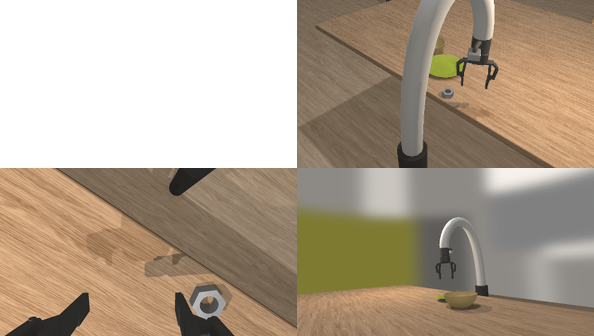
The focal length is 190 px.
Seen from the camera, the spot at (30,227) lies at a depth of 25 cm.
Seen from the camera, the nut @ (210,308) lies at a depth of 25 cm.
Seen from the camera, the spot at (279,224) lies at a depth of 111 cm.
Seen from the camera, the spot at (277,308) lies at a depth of 120 cm.
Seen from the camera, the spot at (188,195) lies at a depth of 108 cm.
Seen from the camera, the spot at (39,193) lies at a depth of 24 cm.
